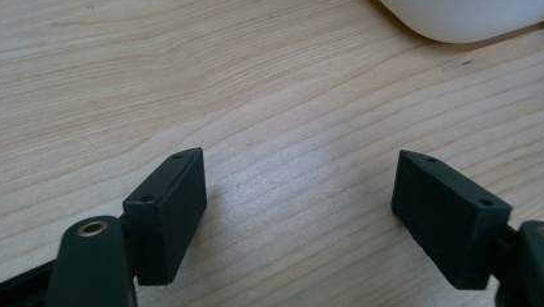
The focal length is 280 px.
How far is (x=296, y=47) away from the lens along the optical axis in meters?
0.145

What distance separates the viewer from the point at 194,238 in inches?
3.88

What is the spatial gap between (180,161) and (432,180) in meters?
0.069

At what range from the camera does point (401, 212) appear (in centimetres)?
9.6

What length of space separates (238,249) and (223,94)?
0.228 feet

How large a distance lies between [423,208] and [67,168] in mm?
128

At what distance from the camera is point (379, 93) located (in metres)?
0.131

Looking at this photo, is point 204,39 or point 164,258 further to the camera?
point 204,39

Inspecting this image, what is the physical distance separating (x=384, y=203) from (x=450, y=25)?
0.303 feet

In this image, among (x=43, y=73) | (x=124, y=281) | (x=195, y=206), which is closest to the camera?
(x=124, y=281)

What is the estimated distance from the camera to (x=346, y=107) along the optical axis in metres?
0.127

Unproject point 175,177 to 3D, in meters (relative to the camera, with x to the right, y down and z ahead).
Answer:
(-0.025, 0.006, 0.072)

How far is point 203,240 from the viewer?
9.8cm

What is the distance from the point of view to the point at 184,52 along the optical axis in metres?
0.143

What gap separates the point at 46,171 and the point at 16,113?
37mm

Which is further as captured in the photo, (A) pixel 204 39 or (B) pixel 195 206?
(A) pixel 204 39

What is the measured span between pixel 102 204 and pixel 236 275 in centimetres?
5.7

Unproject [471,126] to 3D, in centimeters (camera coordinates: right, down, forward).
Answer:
(8.7, -1.2, 12.2)

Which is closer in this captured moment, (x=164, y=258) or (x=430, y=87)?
(x=164, y=258)

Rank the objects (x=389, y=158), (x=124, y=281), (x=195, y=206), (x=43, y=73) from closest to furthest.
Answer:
(x=124, y=281) → (x=195, y=206) → (x=389, y=158) → (x=43, y=73)

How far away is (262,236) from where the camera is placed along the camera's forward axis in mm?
99

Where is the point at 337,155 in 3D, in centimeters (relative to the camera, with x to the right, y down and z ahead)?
(2.7, 0.1, 11.5)

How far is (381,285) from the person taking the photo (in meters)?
0.092
